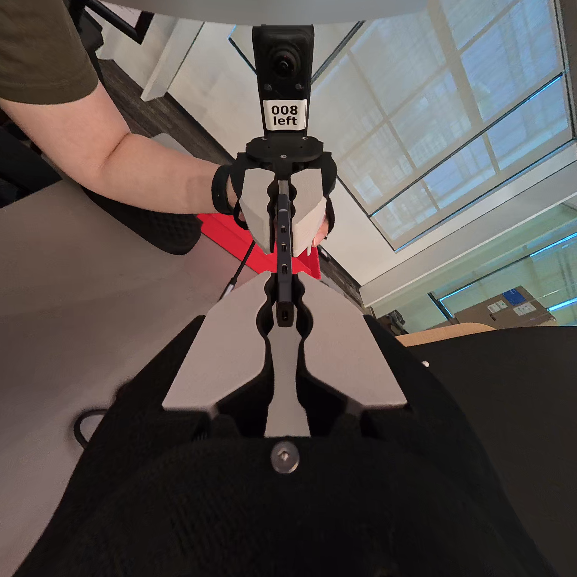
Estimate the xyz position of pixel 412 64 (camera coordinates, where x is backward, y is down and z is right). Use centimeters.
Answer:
(-219.4, -203.0, 112.3)

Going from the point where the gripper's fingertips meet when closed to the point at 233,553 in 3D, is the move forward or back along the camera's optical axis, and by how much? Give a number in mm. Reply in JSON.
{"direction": "back", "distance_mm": 107}

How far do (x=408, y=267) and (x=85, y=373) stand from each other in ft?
12.152

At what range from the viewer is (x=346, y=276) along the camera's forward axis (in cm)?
370.8

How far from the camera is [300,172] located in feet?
0.682

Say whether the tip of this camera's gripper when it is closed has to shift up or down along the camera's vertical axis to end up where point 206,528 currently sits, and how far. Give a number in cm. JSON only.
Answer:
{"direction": "down", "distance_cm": 4.7}

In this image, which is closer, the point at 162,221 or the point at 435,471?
the point at 435,471

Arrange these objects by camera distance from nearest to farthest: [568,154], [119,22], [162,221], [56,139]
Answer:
[56,139] → [162,221] → [119,22] → [568,154]

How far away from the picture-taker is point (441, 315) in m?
4.298

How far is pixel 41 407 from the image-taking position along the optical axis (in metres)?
0.217

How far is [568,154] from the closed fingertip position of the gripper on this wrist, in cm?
407.0

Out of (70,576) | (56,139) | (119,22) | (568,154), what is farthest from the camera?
(568,154)

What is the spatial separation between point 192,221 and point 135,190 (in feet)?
0.463

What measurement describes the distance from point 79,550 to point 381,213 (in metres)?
3.470

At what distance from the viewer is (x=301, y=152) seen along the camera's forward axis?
220 mm

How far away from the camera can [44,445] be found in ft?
0.678

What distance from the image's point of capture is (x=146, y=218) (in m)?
0.398

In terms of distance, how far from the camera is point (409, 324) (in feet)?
14.418

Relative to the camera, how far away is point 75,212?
33.2 centimetres

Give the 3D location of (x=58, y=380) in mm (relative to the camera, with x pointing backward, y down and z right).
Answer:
(-234, 89, -222)

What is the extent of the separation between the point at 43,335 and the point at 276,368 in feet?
1.085

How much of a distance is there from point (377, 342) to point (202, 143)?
2.838m

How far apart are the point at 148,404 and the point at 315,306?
0.065 m

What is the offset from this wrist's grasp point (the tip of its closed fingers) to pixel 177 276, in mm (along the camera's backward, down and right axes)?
(-258, -13, -183)

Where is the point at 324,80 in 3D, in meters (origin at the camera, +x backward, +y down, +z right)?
(-2.272, -1.948, 0.340)

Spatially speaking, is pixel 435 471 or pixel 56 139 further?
pixel 56 139

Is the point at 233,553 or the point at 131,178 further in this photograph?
the point at 131,178
